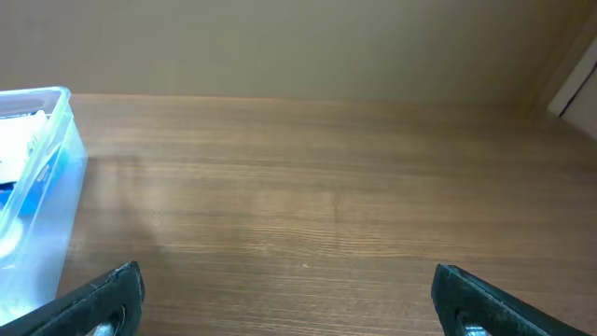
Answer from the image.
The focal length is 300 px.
Operator: Which side of the fingers is the container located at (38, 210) on, and how far over, in centimetres? Digits only. Positive means right.
Robot: -21.7
Operator: Tell me how much farther the gripper must advance to line up with the container. Use centimetres. Digits only.
Robot: 14.0
